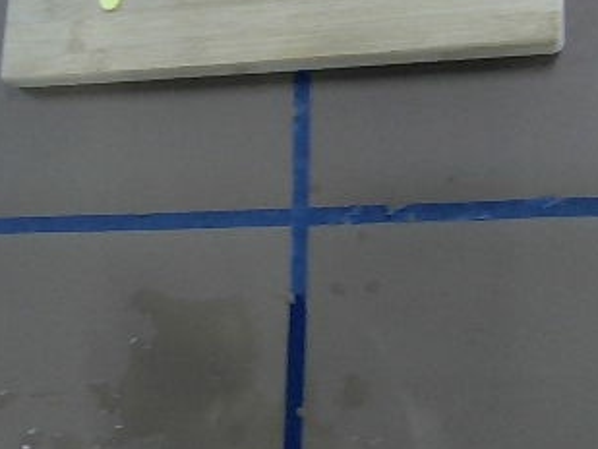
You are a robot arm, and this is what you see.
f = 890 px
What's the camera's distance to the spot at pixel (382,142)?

Estimated at 48.3 centimetres.

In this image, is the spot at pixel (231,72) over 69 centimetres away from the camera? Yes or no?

no

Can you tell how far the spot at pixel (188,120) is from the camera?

Roughly 52.1 centimetres.

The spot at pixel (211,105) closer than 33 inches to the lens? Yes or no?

yes

